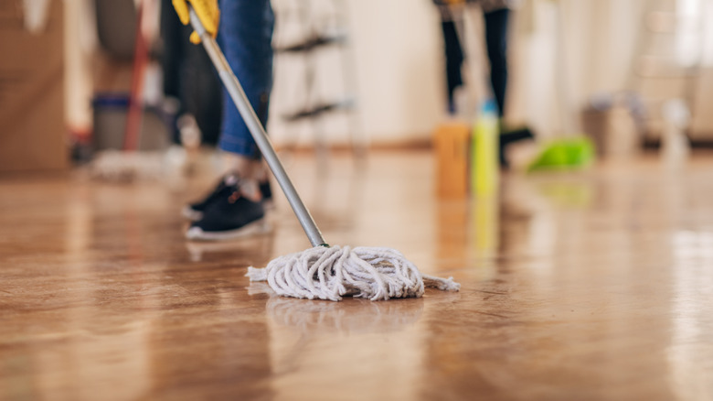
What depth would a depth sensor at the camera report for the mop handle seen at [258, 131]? 2.28 m
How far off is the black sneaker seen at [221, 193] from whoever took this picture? 2.67 m
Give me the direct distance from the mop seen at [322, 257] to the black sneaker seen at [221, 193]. 0.64 m
